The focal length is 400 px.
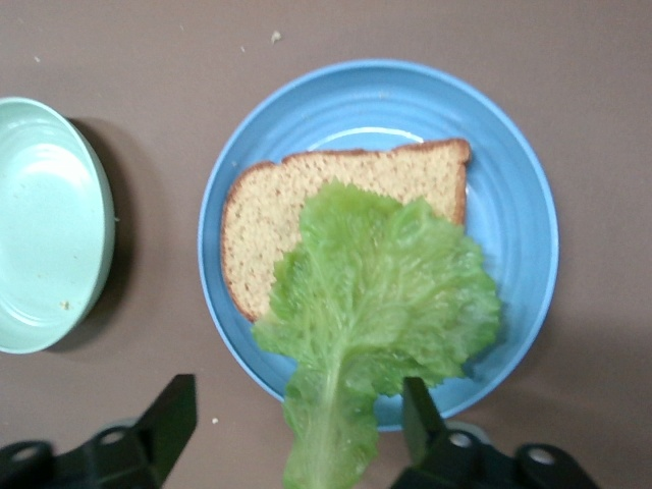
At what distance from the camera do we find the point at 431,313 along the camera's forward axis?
0.192 m

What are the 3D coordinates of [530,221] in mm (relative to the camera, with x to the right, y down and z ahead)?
(98, -12, 190)

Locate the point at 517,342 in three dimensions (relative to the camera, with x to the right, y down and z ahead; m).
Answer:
(0.091, 0.047, 0.189)

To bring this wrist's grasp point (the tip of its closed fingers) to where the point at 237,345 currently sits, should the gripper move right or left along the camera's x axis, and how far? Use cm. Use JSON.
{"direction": "left", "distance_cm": 4.4}

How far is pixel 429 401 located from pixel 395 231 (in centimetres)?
8.8

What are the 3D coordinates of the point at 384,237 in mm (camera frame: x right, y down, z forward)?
(28, -4, 196)

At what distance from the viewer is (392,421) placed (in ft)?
0.681

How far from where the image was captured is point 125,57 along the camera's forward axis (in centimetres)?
29.9

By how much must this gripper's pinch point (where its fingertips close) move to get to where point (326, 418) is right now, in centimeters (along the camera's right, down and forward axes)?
(1.0, 2.5, 3.0)

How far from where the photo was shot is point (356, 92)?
0.726ft

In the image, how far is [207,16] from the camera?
274 millimetres

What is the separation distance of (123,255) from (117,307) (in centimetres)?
4.1

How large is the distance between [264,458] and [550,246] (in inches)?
8.61

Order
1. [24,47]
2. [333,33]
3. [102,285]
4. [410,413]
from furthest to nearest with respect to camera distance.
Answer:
[24,47], [102,285], [333,33], [410,413]

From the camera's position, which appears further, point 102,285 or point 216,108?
point 102,285

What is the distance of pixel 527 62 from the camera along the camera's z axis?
0.678 feet

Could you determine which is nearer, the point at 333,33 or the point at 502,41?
the point at 502,41

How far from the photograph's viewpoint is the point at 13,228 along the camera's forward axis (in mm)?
334

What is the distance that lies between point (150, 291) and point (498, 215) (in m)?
0.243

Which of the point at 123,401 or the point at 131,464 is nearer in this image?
the point at 131,464

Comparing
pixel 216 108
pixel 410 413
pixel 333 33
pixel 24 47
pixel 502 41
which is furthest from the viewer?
pixel 24 47

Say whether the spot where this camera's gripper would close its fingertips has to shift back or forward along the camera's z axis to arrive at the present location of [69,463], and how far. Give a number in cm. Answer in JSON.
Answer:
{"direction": "back", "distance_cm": 5.9}

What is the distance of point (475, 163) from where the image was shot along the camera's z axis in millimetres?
204

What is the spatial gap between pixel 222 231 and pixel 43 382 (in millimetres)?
237

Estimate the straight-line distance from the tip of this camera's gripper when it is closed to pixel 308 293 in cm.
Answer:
5.6

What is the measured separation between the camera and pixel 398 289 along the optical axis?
0.194 m

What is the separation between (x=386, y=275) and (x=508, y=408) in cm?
10.1
